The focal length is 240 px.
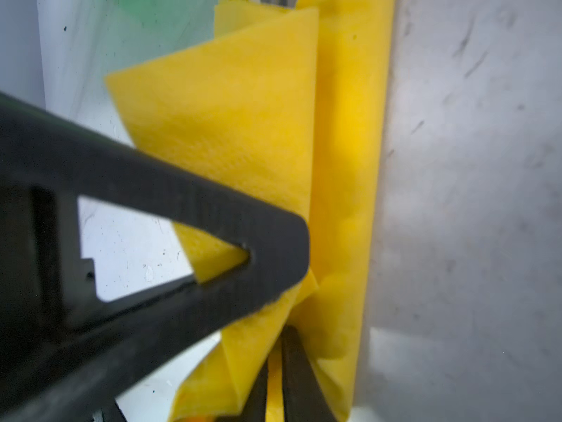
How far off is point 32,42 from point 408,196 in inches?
25.56

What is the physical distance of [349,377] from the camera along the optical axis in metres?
0.09

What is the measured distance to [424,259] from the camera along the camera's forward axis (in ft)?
0.24

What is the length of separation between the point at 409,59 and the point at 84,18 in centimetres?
34.1

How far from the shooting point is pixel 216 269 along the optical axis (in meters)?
0.06

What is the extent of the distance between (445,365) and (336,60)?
0.09 m

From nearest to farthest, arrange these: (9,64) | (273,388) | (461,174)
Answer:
(461,174), (273,388), (9,64)

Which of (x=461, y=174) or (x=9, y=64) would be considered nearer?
(x=461, y=174)

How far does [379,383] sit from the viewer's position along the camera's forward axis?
0.281ft

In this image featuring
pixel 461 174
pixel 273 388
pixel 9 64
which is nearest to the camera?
pixel 461 174

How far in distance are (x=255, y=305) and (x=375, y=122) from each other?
0.197 ft

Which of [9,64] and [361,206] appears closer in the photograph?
[361,206]

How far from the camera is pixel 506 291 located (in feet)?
0.21

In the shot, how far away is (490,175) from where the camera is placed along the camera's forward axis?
0.204 ft

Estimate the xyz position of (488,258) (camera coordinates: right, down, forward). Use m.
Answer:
(0.054, 0.011, 0.064)

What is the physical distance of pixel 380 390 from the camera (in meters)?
0.09

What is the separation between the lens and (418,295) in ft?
0.25

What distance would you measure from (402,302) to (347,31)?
8.0 centimetres

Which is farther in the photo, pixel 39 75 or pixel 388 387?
pixel 39 75

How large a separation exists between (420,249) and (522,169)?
30 millimetres

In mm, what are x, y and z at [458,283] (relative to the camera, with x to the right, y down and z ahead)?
(49, 19, 69)

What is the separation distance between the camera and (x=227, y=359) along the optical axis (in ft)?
0.20

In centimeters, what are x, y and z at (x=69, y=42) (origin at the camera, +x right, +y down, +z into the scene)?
(-27.0, -20.2, 28.5)
